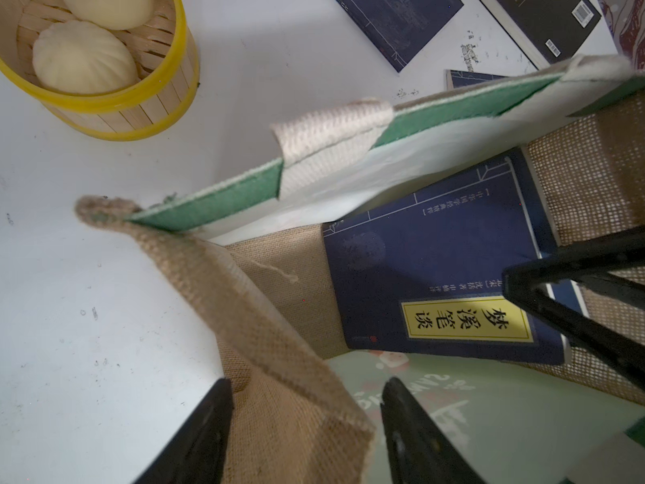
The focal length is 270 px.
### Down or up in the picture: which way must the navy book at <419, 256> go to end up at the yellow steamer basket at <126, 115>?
Up

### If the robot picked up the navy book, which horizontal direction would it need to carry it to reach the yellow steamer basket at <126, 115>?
Left

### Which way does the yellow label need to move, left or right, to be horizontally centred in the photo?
Left

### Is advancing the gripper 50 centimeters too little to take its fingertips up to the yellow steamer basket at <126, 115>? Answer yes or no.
No

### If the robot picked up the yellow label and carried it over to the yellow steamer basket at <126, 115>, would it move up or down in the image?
Up

